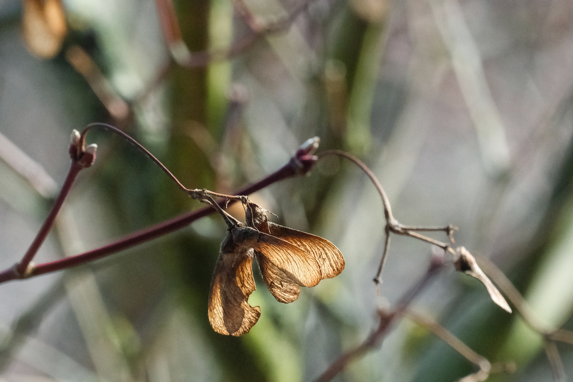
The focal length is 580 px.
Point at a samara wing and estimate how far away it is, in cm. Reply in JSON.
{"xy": [232, 291], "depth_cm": 15.1}
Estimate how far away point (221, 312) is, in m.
0.150
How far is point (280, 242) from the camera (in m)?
0.152
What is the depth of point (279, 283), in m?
0.151
